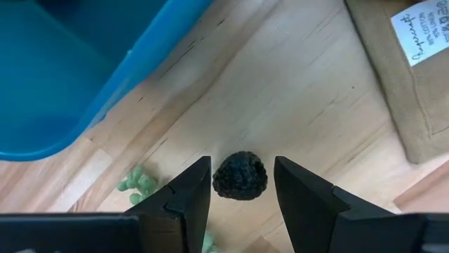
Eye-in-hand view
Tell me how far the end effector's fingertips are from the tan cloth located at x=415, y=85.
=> 9.1 cm
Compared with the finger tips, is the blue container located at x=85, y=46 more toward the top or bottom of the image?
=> top
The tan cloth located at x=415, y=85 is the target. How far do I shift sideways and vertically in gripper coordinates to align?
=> right by 8.2 cm / up by 3.8 cm
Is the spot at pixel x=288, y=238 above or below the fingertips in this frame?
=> below
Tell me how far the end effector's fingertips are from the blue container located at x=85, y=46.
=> 9.2 cm
